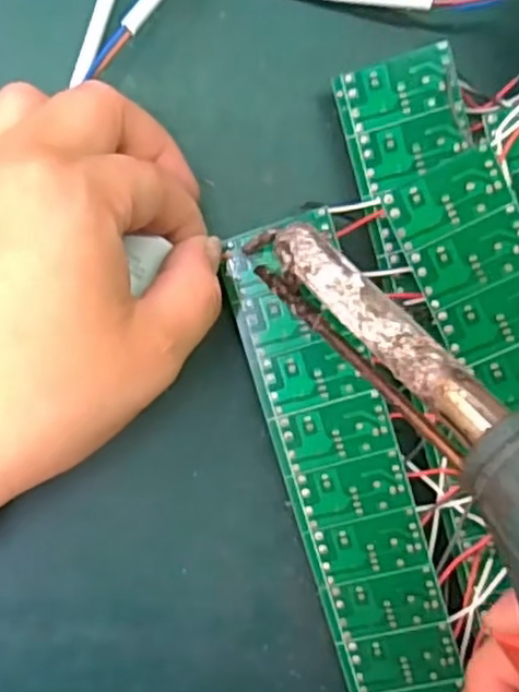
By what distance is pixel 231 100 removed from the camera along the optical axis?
259 mm

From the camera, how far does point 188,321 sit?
20.5 centimetres

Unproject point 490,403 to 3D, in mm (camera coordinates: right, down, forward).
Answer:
(51, 14, 177)

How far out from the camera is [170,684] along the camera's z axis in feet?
0.812

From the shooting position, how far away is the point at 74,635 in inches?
9.43

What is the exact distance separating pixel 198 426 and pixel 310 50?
0.438 feet

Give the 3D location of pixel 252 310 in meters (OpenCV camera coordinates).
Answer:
(-0.004, -0.010, 0.250)

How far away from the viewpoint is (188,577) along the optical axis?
0.820 ft

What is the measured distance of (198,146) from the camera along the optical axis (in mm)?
255

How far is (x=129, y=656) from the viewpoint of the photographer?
0.244m

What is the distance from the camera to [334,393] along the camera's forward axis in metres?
0.248

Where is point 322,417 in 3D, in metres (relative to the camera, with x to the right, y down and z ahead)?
(0.019, 0.025, 0.248)

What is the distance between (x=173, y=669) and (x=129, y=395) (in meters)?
0.116

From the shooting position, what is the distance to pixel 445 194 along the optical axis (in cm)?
24.1

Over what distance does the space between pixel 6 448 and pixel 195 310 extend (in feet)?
0.215
